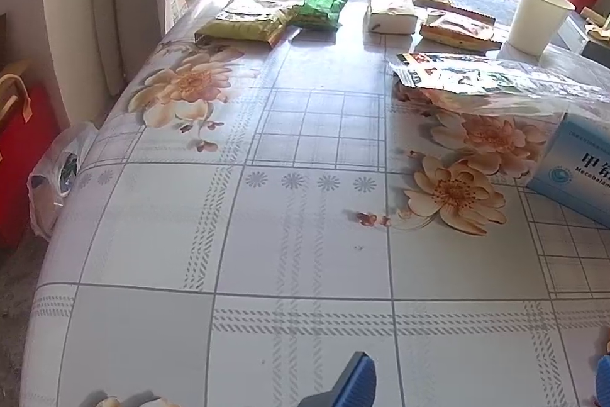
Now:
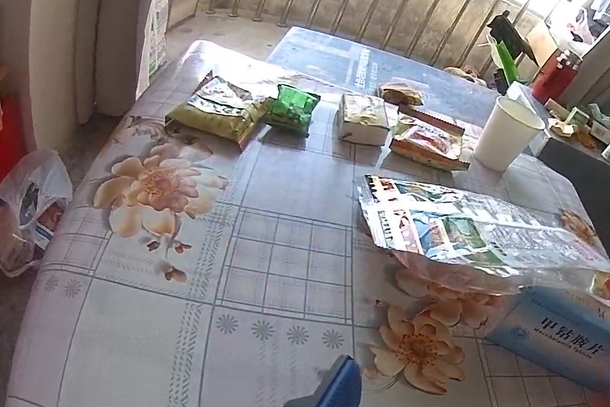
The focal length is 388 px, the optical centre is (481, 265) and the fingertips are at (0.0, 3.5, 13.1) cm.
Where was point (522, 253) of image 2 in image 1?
[555, 95]
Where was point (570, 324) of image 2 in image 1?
out of view
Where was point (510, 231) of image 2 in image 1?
[544, 83]
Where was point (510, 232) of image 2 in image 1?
[544, 84]
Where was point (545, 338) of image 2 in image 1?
[588, 179]
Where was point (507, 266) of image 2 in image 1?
[539, 98]
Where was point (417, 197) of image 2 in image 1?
[449, 62]
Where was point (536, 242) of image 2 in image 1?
[571, 92]
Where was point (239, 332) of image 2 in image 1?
[269, 185]
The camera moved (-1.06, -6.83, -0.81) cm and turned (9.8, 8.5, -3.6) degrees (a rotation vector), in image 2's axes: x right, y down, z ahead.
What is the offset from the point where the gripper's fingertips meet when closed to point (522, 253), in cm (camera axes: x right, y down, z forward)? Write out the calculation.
Same point in image 1: (555, 95)
Lens distortion: too large to triangulate
Depth by eye ≈ 29.8 cm
Right of the camera = (x − centre x) × depth ÷ focal length = (522 − 481) × 29.8 ÷ 388 = 3.1 cm
Down from the camera = (y − centre y) × depth ÷ focal length = (253 − 265) × 29.8 ÷ 388 = -0.9 cm
Offset = (right, down, depth) − fingertips = (3.1, -0.9, 29.8) − (0.0, 3.5, 13.1) = (3.1, -4.4, 16.7) cm
Between the fingers? no
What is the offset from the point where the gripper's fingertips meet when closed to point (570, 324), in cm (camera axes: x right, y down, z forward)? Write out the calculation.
Same point in image 1: out of view, so can't triangulate
Depth by eye ≈ 28.4 cm
Right of the camera ≈ 6.7 cm
Down from the camera ≈ 4.5 cm
Offset = (right, down, depth) − fingertips = (6.7, 4.5, 28.4) − (0.0, 3.5, 13.1) = (6.7, 1.0, 15.3) cm
Between the fingers? no
